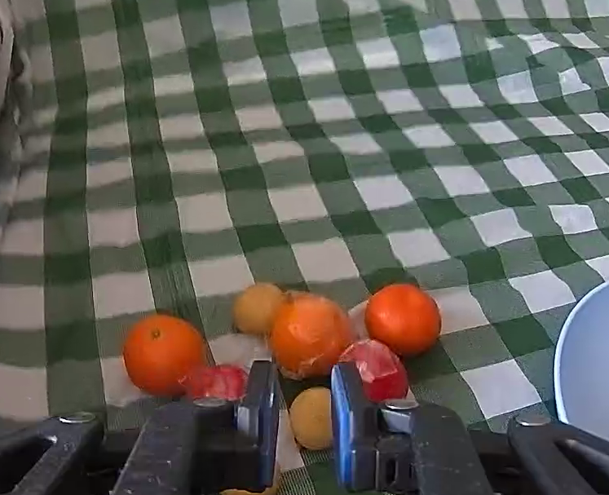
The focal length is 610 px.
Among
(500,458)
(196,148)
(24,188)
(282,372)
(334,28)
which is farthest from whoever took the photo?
(334,28)

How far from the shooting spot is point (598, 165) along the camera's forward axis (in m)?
0.45

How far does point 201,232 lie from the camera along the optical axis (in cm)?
36.2

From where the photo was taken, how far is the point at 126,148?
1.399 ft

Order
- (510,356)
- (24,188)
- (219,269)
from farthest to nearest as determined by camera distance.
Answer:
(24,188)
(219,269)
(510,356)

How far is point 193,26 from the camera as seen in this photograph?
1.667ft

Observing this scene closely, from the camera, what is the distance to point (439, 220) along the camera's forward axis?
1.276 ft

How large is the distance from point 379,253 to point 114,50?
311mm

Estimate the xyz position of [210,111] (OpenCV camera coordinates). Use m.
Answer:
(-0.076, -0.109, 0.477)

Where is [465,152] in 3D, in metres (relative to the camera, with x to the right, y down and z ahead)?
(0.123, -0.073, 0.449)

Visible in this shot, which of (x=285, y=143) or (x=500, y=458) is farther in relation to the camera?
(x=285, y=143)

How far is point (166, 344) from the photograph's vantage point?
0.861 feet

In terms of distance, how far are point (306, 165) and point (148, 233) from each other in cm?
12.5

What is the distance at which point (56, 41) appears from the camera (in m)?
0.49

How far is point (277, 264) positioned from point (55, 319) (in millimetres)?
128

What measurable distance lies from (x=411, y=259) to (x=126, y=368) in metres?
0.18

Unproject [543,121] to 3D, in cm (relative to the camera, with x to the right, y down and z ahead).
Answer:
(21.0, -11.0, 49.7)

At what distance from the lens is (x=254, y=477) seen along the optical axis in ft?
0.34

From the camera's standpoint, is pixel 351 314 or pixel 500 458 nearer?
pixel 500 458

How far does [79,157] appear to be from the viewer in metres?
0.41

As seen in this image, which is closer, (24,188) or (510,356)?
(510,356)

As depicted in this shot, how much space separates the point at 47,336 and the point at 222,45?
323mm
